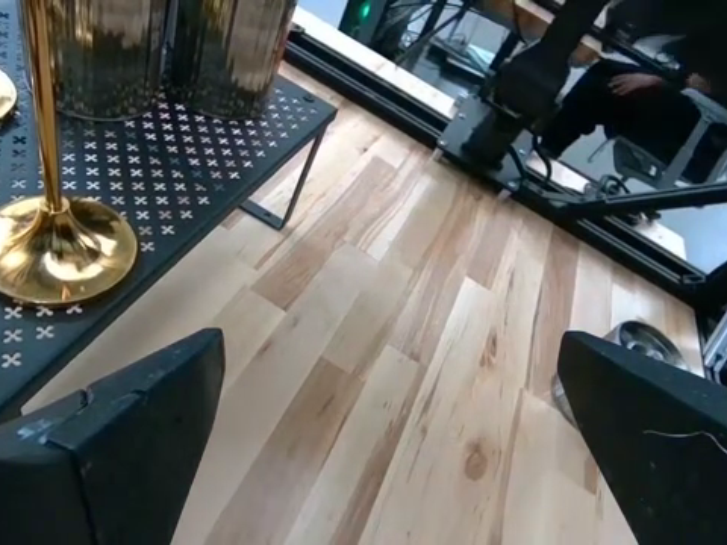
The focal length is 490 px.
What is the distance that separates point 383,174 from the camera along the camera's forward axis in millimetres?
620

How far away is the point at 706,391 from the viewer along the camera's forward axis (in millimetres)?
76

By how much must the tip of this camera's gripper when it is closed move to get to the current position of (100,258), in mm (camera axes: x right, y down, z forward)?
(-127, -27, 109)

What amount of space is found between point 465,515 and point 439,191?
1.325 ft

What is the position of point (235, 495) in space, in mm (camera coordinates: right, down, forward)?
(-84, 146, 315)

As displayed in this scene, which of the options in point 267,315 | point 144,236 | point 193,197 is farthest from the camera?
point 267,315

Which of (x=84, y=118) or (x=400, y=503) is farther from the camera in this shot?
(x=400, y=503)

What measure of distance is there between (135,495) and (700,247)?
92.7 cm

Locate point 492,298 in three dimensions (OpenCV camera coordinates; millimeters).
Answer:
(143, 29, 547)

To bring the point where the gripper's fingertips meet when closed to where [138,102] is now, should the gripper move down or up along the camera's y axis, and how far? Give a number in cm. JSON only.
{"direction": "up", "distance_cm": 12.5}

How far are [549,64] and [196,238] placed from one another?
0.486 m

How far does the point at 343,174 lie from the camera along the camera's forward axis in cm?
58.6

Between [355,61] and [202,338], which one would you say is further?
[355,61]

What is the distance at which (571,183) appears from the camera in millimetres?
794

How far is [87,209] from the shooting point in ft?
0.746

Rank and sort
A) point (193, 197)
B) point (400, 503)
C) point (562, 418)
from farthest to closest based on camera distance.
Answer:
point (562, 418) > point (400, 503) > point (193, 197)

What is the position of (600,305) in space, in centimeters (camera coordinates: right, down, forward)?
(29.9, 4.1, 62.5)

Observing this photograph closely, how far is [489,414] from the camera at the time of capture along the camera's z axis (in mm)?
440

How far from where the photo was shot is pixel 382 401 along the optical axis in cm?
40.4

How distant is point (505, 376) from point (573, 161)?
21.00 inches

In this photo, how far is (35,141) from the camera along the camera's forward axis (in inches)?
10.30

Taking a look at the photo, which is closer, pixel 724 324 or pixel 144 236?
pixel 144 236

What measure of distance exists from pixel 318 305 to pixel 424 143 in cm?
37.3

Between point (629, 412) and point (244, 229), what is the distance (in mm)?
419

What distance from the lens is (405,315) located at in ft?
1.563

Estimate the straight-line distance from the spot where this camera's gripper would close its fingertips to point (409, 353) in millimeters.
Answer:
345

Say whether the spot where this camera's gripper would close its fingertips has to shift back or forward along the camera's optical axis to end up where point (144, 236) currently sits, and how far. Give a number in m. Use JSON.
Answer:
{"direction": "forward", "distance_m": 0.138}
